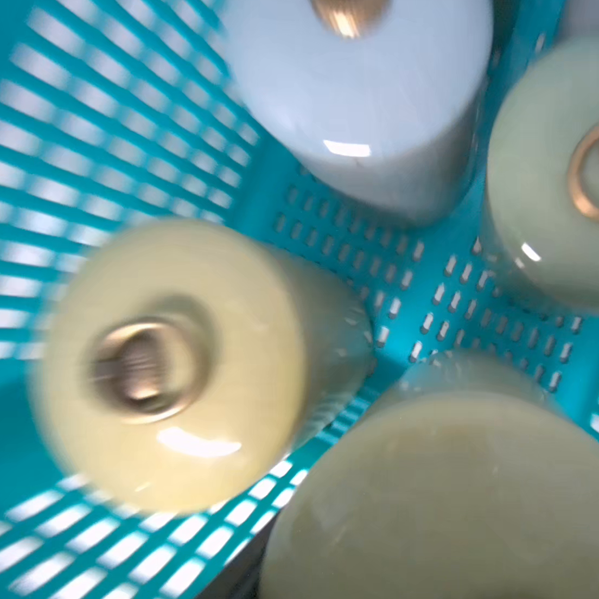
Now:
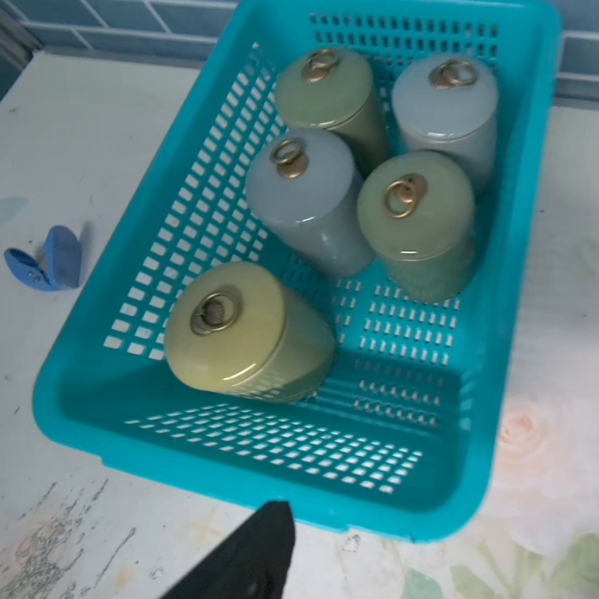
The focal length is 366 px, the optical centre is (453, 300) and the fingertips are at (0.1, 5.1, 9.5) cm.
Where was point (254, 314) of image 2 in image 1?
[241, 383]
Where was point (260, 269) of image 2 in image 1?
[251, 247]
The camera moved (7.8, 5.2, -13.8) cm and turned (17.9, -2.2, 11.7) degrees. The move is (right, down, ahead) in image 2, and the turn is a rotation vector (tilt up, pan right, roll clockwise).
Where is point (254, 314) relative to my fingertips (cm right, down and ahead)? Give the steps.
Same point in image 1: (241, 383)
Lens distortion: small
Without the rotation = (241, 383) rotated by (-17.9, 2.2, -11.7) degrees = (265, 561)
Disparity in y = 561 − 314 = 247 px
Pixels from centre = 561 − 300 = 261 px
Depth = (focal length × move down − pixels from centre × move ahead) ÷ disparity = (366 × 5.2 − 261 × (-13.8)) ÷ 247 = (1903.2 − (-3601.8)) ÷ 247 = 5505 ÷ 247 = 22.3 cm
Right of the camera = (x − centre x) × depth ÷ focal length = (254 − 453) × 22.3 ÷ 366 = -12.1 cm
Down from the camera = (y − centre y) × depth ÷ focal length = (314 − 300) × 22.3 ÷ 366 = 0.9 cm
Offset = (right, down, depth) − fingertips = (-12.1, 0.9, 22.3) − (0.1, 5.1, 9.5) = (-12.2, -4.2, 12.8) cm
Is that point where the fingertips would close? no
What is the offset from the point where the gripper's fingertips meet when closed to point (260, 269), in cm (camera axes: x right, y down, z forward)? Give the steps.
Same point in image 1: (251, 247)
Lens distortion: small
Without the rotation = (251, 247) rotated by (-17.9, 2.2, -11.7) degrees = (270, 402)
Disparity in y = 402 − 269 = 133 px
Pixels from centre = 402 − 300 = 102 px
Depth = (focal length × move down − pixels from centre × move ahead) ÷ disparity = (366 × 5.2 − 102 × (-13.8)) ÷ 133 = (1903.2 − (-1407.6)) ÷ 133 = 3310.8 ÷ 133 = 24.9 cm
Right of the camera = (x − centre x) × depth ÷ focal length = (260 − 453) × 24.9 ÷ 366 = -13.1 cm
Down from the camera = (y − centre y) × depth ÷ focal length = (269 − 300) × 24.9 ÷ 366 = -2.1 cm
Offset = (right, down, depth) − fingertips = (-13.1, -2.1, 24.9) − (0.1, 5.1, 9.5) = (-13.2, -7.2, 15.4) cm
Is that point where the fingertips would close? no
